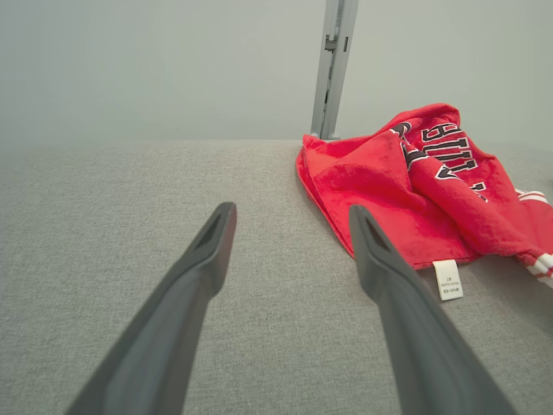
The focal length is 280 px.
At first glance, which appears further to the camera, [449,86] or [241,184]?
[449,86]

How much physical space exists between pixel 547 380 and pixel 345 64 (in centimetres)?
74.7

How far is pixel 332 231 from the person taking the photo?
282 millimetres

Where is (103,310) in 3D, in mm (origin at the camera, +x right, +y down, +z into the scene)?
(-127, 75, 208)

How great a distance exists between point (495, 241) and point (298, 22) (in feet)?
2.169

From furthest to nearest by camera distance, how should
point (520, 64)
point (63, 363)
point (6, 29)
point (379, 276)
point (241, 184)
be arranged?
1. point (520, 64)
2. point (6, 29)
3. point (241, 184)
4. point (63, 363)
5. point (379, 276)

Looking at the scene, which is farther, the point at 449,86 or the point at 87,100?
the point at 449,86

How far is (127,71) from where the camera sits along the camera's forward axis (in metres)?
0.687

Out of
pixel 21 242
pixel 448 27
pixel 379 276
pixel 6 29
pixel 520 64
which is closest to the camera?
pixel 379 276

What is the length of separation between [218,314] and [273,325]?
4.2cm

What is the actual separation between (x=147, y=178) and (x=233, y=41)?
50.1 centimetres

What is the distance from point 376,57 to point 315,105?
0.659ft

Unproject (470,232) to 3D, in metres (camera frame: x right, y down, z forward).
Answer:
(0.177, 0.023, 0.250)

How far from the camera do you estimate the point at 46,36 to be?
0.618m

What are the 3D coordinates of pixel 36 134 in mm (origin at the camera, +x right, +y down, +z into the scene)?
(-653, -198, 748)

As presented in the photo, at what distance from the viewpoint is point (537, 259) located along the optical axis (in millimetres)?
210

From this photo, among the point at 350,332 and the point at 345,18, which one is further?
the point at 345,18

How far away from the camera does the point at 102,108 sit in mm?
731

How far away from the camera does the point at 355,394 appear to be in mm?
179

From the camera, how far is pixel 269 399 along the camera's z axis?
17.5cm

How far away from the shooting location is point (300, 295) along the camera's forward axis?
0.225 m

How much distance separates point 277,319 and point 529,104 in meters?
1.086

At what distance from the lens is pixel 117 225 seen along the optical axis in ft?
0.901
